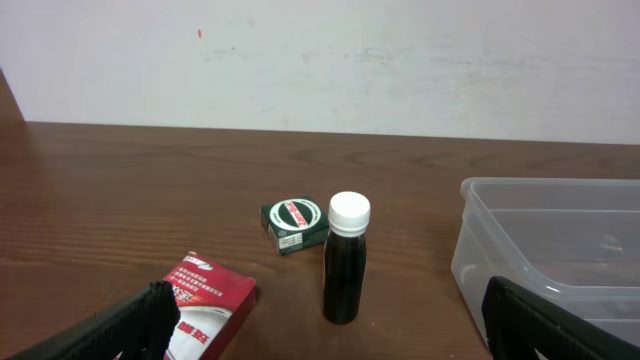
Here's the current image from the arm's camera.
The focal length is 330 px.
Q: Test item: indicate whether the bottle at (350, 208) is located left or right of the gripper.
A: Should be right.
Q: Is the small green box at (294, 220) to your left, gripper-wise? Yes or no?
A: yes
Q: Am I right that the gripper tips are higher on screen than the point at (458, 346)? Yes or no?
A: Yes.
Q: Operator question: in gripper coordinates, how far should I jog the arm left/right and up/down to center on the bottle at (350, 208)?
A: It's 20 millimeters right and 46 millimeters down in the gripper's frame.
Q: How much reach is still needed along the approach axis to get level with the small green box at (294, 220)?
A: 224 millimeters.
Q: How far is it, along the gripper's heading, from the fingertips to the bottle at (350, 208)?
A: 127 millimeters from the fingertips.
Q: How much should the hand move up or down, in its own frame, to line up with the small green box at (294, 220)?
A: The gripper should go 120 millimeters down.
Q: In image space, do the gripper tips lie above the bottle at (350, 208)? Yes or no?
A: No.
